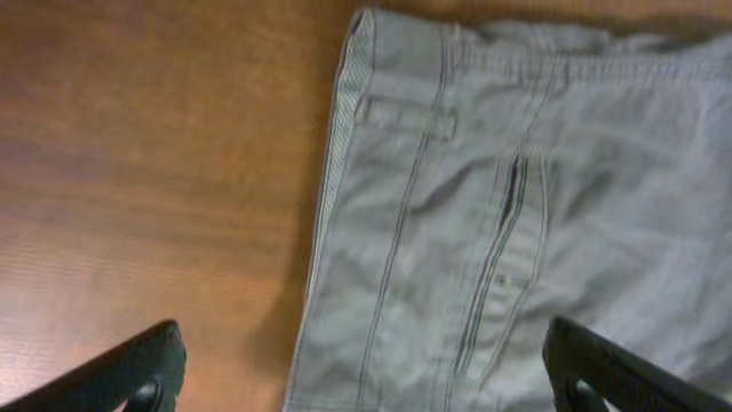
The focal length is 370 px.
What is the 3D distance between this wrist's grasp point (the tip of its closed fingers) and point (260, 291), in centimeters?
11.6

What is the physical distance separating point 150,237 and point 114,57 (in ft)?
0.281

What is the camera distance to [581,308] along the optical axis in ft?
0.808

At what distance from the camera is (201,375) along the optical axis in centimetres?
19.4

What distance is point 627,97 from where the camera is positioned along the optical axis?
0.236 meters

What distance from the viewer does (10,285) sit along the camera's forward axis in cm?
17.0

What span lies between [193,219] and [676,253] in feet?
1.037

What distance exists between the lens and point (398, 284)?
21.4 cm

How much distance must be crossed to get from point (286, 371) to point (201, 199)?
10.4 cm

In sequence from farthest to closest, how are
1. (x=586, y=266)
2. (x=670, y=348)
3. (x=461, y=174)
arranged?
(x=670, y=348)
(x=586, y=266)
(x=461, y=174)

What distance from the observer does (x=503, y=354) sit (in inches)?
9.29

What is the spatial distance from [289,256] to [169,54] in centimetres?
11.5

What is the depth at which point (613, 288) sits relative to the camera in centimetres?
25.1

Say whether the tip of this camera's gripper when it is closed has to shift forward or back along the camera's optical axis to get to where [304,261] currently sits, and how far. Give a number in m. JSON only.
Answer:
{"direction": "forward", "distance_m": 0.105}

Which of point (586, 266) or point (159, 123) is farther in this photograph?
point (586, 266)

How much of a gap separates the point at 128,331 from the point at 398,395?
0.152 m

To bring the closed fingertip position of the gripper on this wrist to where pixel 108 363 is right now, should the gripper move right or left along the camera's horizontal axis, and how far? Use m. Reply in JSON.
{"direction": "left", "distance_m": 0.048}

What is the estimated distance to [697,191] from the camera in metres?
0.258

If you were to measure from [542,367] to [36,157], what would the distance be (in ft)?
1.005

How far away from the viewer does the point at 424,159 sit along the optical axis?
21.0 cm

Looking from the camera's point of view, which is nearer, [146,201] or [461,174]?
[146,201]

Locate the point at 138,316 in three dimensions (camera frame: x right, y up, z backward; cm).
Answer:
(-11.4, -5.5, -18.4)

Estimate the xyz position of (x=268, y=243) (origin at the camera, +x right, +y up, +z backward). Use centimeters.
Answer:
(-5.2, -1.9, -19.5)

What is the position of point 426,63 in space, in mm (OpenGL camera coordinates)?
(32, 79, -204)

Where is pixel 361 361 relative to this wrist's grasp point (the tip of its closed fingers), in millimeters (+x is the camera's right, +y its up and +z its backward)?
(-3, -55, -119)

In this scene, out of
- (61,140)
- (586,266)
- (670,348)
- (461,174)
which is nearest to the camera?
(61,140)

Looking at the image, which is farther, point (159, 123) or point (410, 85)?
point (410, 85)
